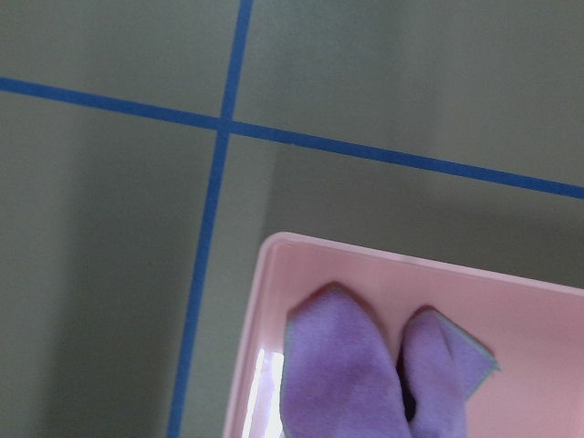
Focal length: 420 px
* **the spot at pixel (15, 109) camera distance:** 328 mm
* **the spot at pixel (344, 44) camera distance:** 343 mm
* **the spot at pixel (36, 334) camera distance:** 333 mm
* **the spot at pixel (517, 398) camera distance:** 352 mm
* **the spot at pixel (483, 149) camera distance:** 351 mm
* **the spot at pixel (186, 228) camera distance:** 338 mm
